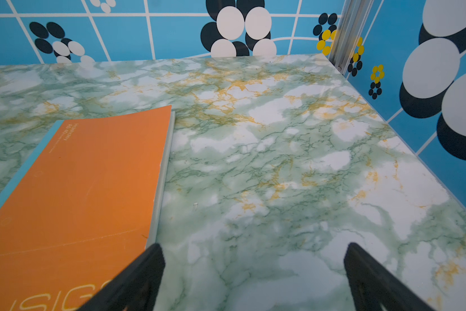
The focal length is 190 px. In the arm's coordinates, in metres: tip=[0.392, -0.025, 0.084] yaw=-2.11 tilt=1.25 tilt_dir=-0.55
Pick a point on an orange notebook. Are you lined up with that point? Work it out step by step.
Orange notebook: at (86, 191)
Where the gripper would land if it went straight down: (242, 287)
Offset right in the image ~ -0.156 m
Offset up in the image ~ 0.068 m
Image right, in the arm's axes = (cos(yaw), sin(yaw)) = (cos(-2.11), sin(-2.11)) = (-0.513, -0.858)
Image up, in the arm's axes = (-sin(yaw), cos(yaw)) = (0.858, -0.513)
Move = offset right * image right + offset up * image up = -0.156 * (-0.513, -0.858) + 0.068 * (0.858, -0.513) = (0.138, 0.099) m
Target = tip + move = (0.392, -0.025) + (0.138, 0.099) = (0.530, 0.074) m
Length of the move = sqrt(0.138**2 + 0.099**2) = 0.170 m
Lined up (within 0.02 m)? 0.170 >= 0.02, so no
